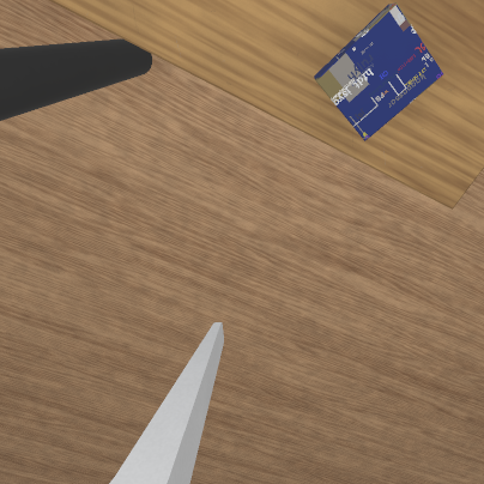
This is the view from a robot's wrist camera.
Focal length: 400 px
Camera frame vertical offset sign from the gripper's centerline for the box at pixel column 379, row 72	up
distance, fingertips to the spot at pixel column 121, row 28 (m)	0.322
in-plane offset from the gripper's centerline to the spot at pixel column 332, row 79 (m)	left 0.000 / up 0.069
